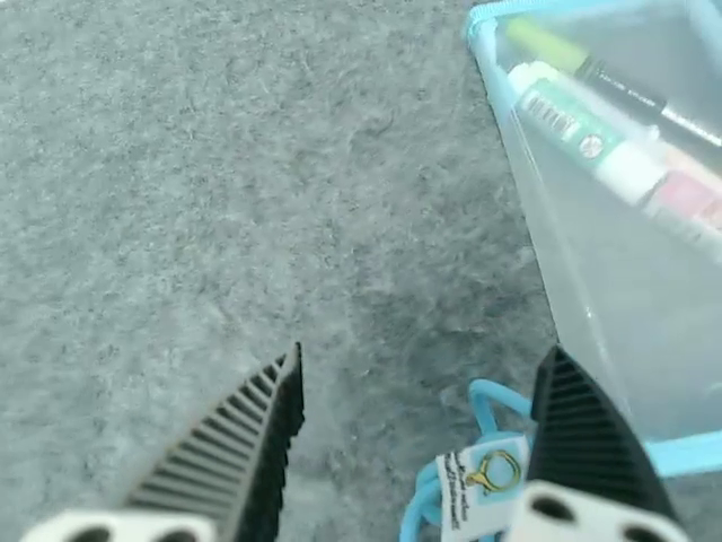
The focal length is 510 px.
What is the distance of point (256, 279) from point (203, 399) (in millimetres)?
55

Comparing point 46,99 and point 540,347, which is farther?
point 46,99

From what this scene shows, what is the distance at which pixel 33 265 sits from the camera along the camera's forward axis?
252 millimetres

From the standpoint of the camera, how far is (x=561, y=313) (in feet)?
0.634

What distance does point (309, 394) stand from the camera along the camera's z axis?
201mm

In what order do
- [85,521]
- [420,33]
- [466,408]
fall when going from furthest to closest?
[420,33] → [466,408] → [85,521]

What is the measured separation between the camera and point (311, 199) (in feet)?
0.747

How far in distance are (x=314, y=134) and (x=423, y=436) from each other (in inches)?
5.56

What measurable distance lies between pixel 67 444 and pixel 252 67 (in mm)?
196

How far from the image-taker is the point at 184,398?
8.53 inches

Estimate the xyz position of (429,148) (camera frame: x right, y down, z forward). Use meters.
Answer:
(0.030, -0.056, 0.222)

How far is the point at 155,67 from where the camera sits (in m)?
0.270

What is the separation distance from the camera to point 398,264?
21.0cm

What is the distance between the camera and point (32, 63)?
0.954ft

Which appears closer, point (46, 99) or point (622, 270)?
point (622, 270)

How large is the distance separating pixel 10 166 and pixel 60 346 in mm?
106

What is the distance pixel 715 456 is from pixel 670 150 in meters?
0.115

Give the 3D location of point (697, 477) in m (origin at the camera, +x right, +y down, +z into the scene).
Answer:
(0.113, 0.067, 0.170)

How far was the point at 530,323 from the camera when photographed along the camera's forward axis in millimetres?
193

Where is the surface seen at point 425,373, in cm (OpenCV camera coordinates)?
(2.5, 3.7, 19.5)

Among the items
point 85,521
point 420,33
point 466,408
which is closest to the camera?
point 85,521

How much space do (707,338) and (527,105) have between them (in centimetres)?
11.5
